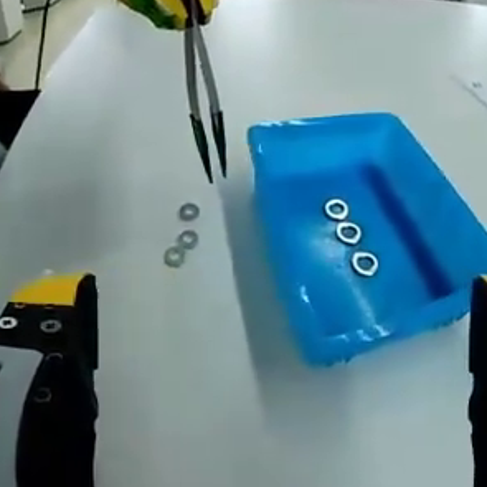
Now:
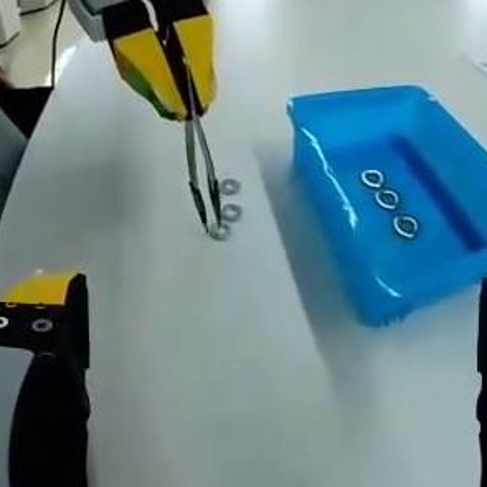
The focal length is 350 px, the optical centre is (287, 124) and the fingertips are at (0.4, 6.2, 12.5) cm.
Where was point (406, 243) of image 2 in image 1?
[363, 282]
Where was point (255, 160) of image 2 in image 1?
[216, 185]
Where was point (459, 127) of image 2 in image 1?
[429, 160]
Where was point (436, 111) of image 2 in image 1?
[408, 141]
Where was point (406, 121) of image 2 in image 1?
[378, 149]
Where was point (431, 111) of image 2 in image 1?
[403, 140]
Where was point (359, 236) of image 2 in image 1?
[309, 274]
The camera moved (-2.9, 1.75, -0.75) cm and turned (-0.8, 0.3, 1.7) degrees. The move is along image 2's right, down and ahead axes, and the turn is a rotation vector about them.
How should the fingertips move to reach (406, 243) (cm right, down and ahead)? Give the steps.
Match in image 1: (363, 282)
Lens distortion: too large to triangulate
Depth by eye ≈ 21.5 cm
Right of the camera ≈ 8.0 cm
Down from the camera ≈ 7.9 cm
From the fingertips = (right, down, depth) - fingertips = (8.0, 7.9, 21.5) - (0.4, 6.2, 12.5) = (7.6, 1.7, 9.0) cm
Would closing now pinch that exact spot? no
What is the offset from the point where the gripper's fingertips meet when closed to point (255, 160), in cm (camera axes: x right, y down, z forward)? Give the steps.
Match in image 1: (216, 185)
Lens distortion: small
With the camera's turn undone = (216, 185) rotated by (0.8, -0.3, -1.7) degrees = (216, 182)
Parallax in x = 216 - 255 = -39 px
Pixels from centre = 216 - 287 = -71 px
Depth = (focal length · move right - pixels from centre · move ahead) / parallax = (350 · (-2.9) - (-71) · (-0.75)) / (-39) = (-1015 - 53.25) / (-39) = -1068.25 / (-39) = 27.4 cm
Right of the camera = (x - centre x) · depth / focal length = (255 - 287) · 27.4 / 350 = -2.5 cm
Down from the camera = (y - centre y) · depth / focal length = (160 - 124) · 27.4 / 350 = 2.8 cm
From the fingertips = (right, down, depth) - fingertips = (-2.5, 2.8, 27.4) - (0.4, 6.2, 12.5) = (-2.9, -3.4, 14.9) cm
Would closing now pinch that exact spot? no
